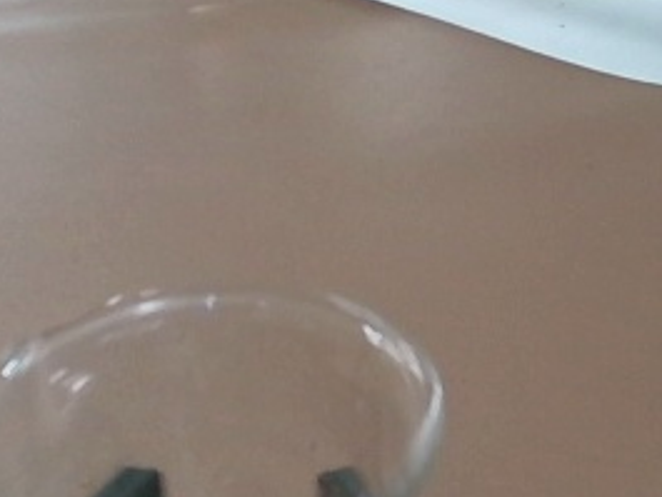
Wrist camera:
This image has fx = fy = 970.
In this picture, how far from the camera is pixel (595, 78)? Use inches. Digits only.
16
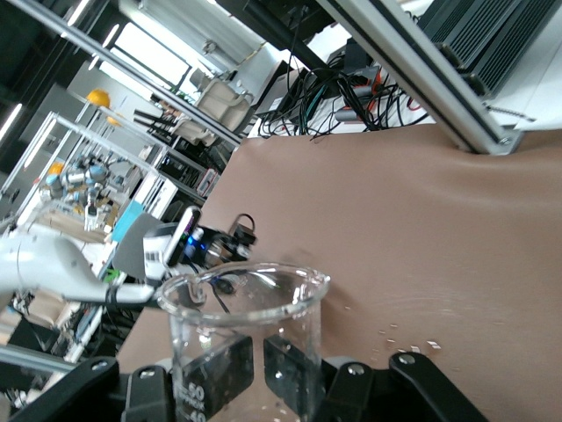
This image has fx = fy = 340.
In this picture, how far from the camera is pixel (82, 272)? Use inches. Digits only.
23
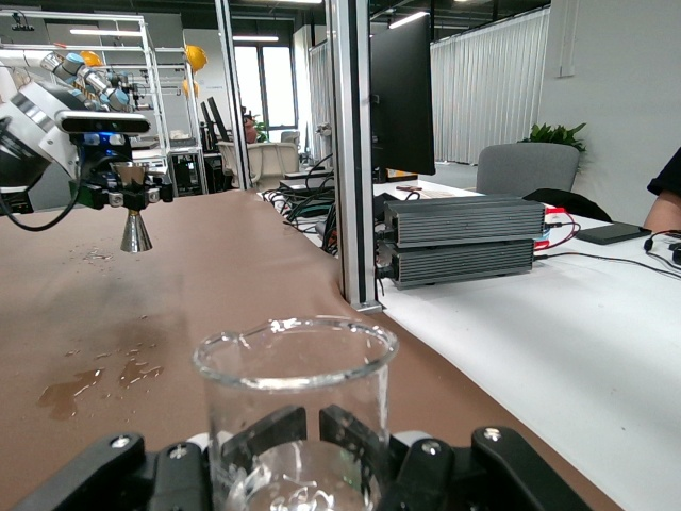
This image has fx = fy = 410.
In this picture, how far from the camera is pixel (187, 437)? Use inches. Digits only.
14
